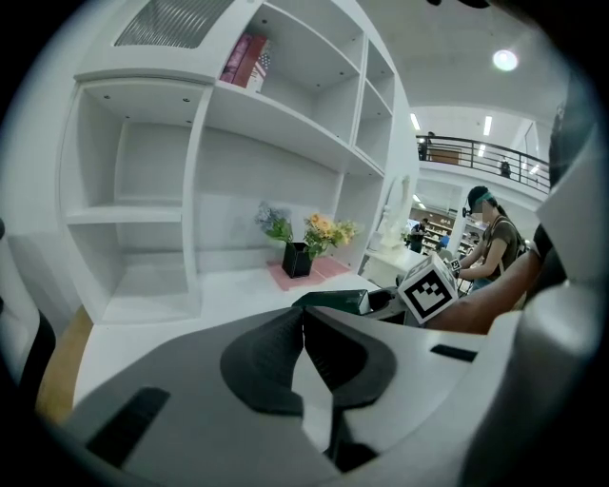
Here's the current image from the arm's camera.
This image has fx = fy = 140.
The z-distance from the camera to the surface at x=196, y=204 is 0.41 m.
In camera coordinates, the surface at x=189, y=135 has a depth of 0.31 m.
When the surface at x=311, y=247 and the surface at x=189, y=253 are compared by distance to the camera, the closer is the surface at x=189, y=253.
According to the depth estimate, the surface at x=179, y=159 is 0.32 m from the camera.
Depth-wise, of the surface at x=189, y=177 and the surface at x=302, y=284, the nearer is the surface at x=189, y=177.
